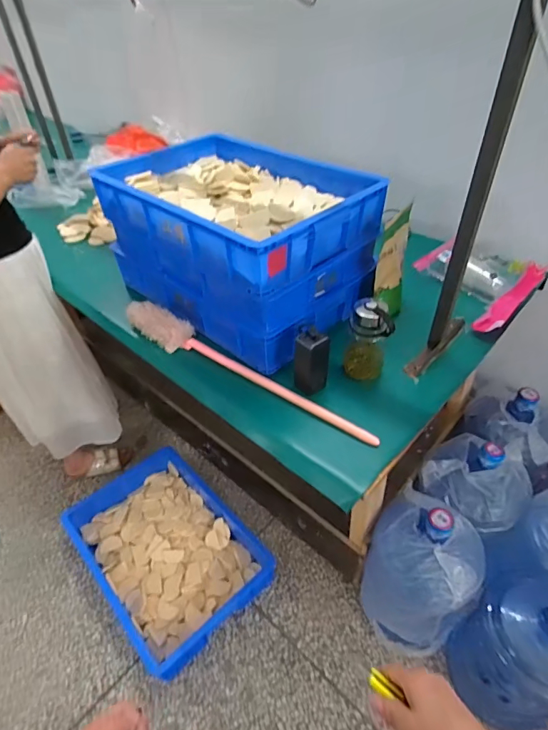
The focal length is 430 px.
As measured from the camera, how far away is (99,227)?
137.2 cm

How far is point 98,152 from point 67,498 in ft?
4.13

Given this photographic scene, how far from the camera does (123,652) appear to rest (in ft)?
3.75

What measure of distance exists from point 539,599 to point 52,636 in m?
1.22

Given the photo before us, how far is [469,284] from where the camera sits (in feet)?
3.44

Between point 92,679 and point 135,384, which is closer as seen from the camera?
point 92,679

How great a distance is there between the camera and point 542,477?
125.8 cm

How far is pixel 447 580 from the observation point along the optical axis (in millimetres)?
917

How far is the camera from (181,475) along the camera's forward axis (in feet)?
4.82

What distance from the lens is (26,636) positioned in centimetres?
118.2

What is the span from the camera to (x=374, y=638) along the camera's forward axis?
1.13 m

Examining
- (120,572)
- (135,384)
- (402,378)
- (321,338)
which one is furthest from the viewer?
(135,384)

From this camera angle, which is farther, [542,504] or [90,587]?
[90,587]

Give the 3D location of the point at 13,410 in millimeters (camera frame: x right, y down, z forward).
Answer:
(-782, 136, 1294)

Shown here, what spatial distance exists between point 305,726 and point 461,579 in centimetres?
52.8

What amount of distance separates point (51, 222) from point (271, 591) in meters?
1.42

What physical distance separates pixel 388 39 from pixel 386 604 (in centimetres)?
138.9

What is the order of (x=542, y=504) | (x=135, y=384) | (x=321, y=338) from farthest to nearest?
(x=135, y=384) > (x=542, y=504) > (x=321, y=338)

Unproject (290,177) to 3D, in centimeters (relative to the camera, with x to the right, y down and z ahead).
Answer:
(4.0, -46.3, 106.1)

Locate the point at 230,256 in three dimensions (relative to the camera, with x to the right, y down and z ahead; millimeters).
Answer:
(-79, -200, 790)

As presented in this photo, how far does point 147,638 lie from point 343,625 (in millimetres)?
523

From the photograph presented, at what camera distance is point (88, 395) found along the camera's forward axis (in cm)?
130.4

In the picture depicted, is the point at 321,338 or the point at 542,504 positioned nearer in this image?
the point at 321,338
